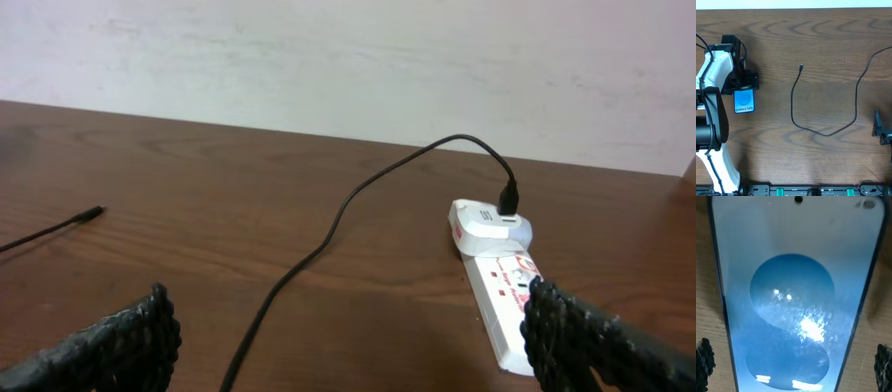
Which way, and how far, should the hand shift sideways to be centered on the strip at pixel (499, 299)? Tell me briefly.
Something like 12.8 cm to the right.
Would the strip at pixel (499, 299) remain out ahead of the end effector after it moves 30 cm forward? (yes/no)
No
